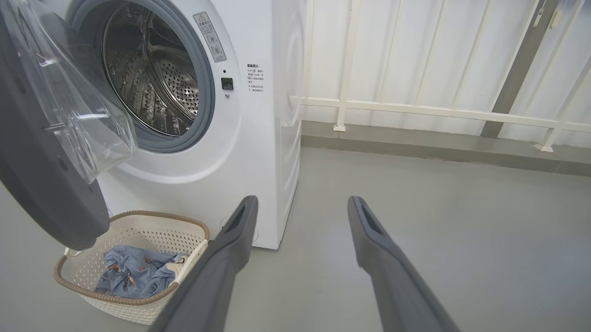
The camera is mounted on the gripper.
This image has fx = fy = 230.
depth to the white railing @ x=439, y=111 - 45.6 in
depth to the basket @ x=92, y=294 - 15.4 in
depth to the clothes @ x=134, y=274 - 19.9 in
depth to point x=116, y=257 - 19.8 in
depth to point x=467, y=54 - 42.1 in
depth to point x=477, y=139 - 50.1 in
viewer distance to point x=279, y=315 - 19.6 in
